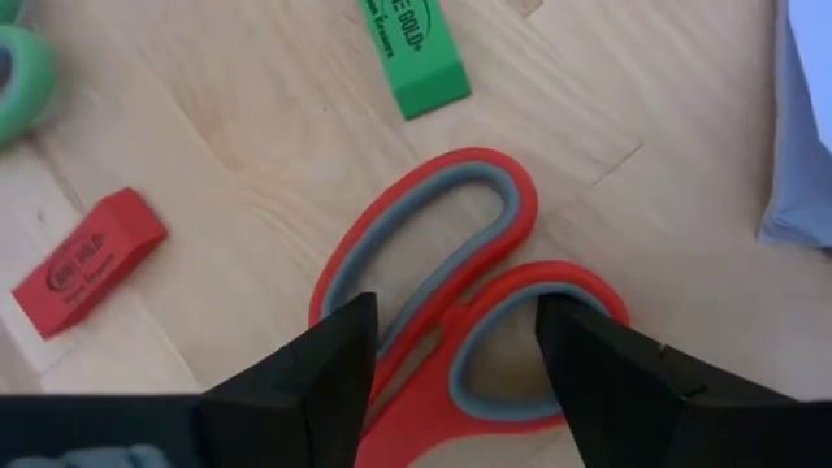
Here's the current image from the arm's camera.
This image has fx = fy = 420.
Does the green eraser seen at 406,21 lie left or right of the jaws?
Left, no doubt.
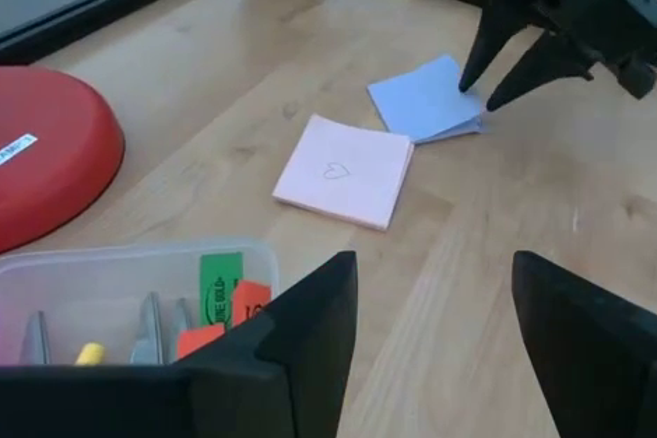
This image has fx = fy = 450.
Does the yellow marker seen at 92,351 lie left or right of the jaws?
Left, no doubt.
